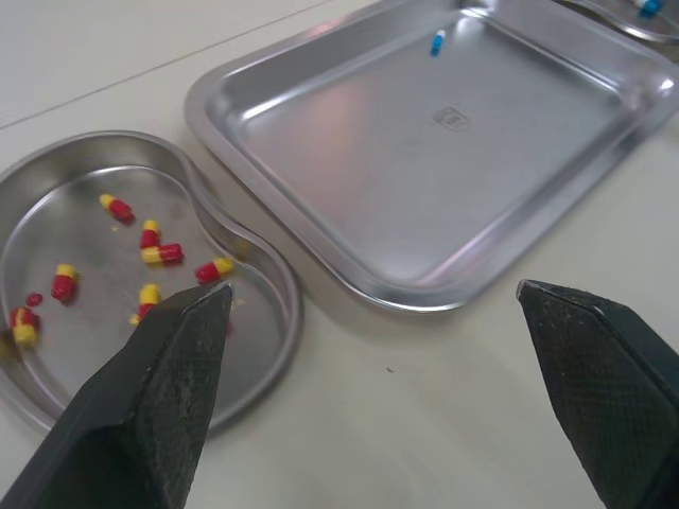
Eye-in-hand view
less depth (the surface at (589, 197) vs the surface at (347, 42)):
The surface at (589, 197)
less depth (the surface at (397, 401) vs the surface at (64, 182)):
The surface at (397, 401)
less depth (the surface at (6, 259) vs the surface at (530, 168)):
The surface at (6, 259)
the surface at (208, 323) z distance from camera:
85 millimetres
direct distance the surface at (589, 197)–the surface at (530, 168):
39 millimetres
